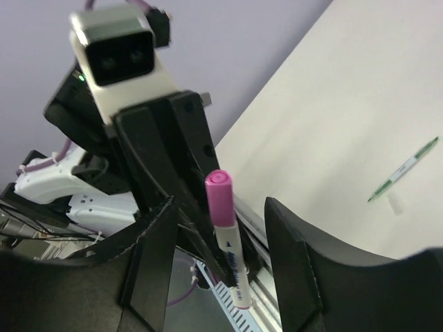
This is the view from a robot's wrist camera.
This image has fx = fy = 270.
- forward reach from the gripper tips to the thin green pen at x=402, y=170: 18 cm
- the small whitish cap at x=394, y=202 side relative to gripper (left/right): right
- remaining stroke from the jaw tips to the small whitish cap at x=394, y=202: 14 cm
